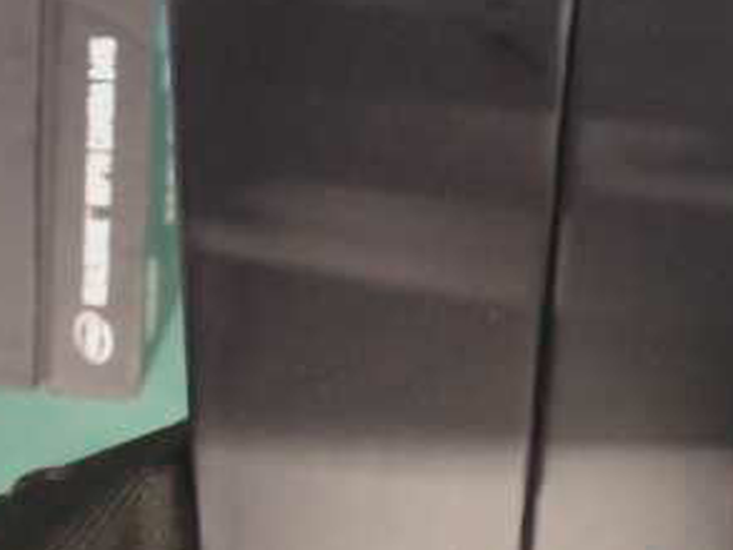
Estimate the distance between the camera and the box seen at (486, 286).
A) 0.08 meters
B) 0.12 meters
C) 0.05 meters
B

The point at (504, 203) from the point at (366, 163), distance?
0.01 meters.

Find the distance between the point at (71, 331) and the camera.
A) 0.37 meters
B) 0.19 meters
A

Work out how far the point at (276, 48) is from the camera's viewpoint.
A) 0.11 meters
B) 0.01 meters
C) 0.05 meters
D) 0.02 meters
A

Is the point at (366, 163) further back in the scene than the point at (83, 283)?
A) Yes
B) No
B

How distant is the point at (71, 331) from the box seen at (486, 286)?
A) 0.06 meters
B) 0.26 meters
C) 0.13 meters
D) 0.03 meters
B

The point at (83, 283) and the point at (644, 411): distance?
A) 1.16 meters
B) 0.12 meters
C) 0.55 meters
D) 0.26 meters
D

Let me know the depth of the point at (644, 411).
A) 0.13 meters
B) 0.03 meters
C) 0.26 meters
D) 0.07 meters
A

